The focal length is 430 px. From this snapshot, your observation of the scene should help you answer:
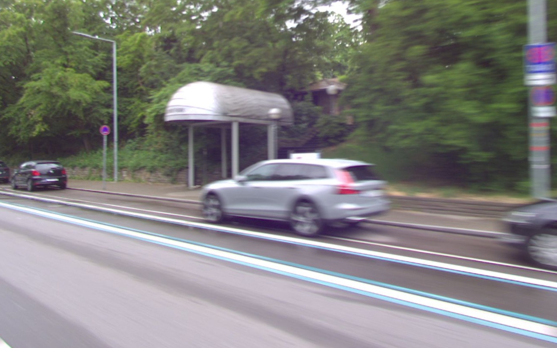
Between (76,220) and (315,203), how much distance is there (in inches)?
265

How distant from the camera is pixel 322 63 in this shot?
23.5m

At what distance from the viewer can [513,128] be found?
10088mm

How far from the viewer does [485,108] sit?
404 inches

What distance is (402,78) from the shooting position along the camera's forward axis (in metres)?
11.0

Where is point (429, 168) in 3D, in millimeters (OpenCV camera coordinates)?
(5276, -172, 14877)

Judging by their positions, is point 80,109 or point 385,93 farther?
point 80,109

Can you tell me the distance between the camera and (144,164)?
999 inches

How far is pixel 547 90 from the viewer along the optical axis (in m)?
8.91

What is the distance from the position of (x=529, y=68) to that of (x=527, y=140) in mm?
1686

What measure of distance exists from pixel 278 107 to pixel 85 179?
53.8 feet

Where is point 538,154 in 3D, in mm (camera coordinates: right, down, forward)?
(6202, -446, 10038)

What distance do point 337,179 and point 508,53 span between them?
521 cm

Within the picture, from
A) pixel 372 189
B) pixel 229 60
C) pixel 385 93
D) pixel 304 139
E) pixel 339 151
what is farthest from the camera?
pixel 304 139

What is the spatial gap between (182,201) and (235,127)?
647 centimetres

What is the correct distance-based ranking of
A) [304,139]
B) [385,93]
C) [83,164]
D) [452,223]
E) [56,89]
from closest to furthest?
[452,223] → [385,93] → [304,139] → [56,89] → [83,164]

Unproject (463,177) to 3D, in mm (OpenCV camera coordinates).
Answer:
(5227, 104, 12013)

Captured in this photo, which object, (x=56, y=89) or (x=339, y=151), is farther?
(x=56, y=89)

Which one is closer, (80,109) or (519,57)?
(519,57)

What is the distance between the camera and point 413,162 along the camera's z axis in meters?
15.7

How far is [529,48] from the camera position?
9.31 meters

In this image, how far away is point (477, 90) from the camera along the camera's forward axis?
10.1 m

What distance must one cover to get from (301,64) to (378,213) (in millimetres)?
18706
